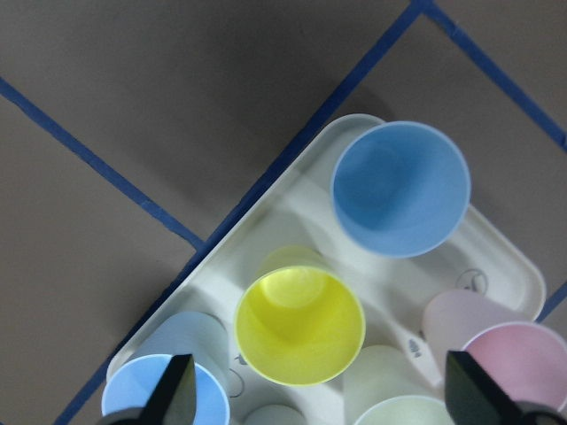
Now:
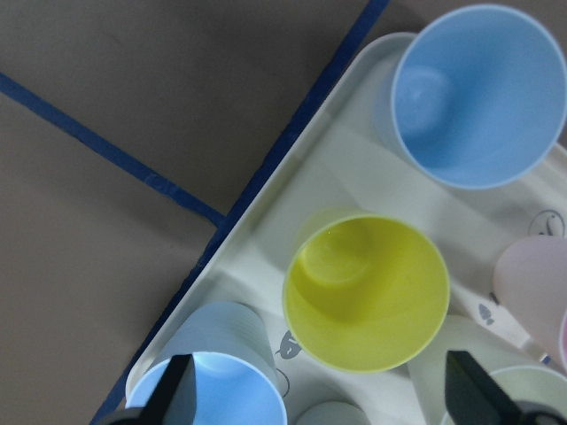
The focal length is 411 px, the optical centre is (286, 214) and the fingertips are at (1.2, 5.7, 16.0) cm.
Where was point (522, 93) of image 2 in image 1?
[441, 185]
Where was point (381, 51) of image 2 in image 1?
[346, 125]
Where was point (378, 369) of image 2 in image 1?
[305, 384]
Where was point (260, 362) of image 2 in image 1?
[213, 367]
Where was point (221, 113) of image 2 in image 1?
[210, 158]
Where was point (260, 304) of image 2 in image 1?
[226, 317]
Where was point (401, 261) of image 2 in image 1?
[339, 301]
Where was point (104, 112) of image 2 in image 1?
[112, 146]
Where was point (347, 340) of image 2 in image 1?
[286, 358]
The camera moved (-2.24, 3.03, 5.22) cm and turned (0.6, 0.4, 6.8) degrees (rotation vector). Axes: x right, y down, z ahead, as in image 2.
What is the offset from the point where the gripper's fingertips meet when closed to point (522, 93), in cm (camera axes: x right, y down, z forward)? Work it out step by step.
In image 1: (441, 185)
Lens distortion: small
With the camera's turn undone = (441, 185) rotated by (-0.6, -0.4, -6.8) degrees = (433, 171)
Parallax in x = 433 − 522 = -89 px
Pixels from centre = 433 − 286 = 147 px
Depth = (focal length × move right − pixels from centre × move ahead) ÷ parallax = (411 × (-2.24) − 147 × 5.22) ÷ (-89) = (-920.64 − 767.34) ÷ (-89) = -1687.98 ÷ (-89) = 19.0 cm
Right of the camera = (x − centre x) × depth ÷ focal length = (522 − 286) × 19.0 ÷ 411 = 10.9 cm
Down from the camera = (y − centre y) × depth ÷ focal length = (93 − 214) × 19.0 ÷ 411 = -5.6 cm
From the fingertips = (right, down, depth) − fingertips = (10.9, -5.6, 19.0) − (1.2, 5.7, 16.0) = (9.7, -11.3, 3.0) cm
If I closed now, would that point be between the fingertips? no
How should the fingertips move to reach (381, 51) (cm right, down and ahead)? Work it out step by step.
In image 1: (346, 125)
Lens distortion: small
With the camera's turn undone = (346, 125) rotated by (-0.6, -0.4, -6.8) degrees = (332, 123)
Parallax in y = 123 − 51 = 72 px
Pixels from centre = 123 − 214 = -91 px
Depth = (focal length × move down − pixels from centre × move ahead) ÷ parallax = (411 × 3.03 − (-91) × 5.22) ÷ 72 = (1245.33 − (-475.02)) ÷ 72 = 1720.35 ÷ 72 = 23.9 cm
Right of the camera = (x − centre x) × depth ÷ focal length = (381 − 286) × 23.9 ÷ 411 = 5.5 cm
Down from the camera = (y − centre y) × depth ÷ focal length = (51 − 214) × 23.9 ÷ 411 = -9.5 cm
From the fingertips = (right, down, depth) − fingertips = (5.5, -9.5, 23.9) − (1.2, 5.7, 16.0) = (4.3, -15.2, 7.9) cm
If I closed now, would that point be between the fingertips? no
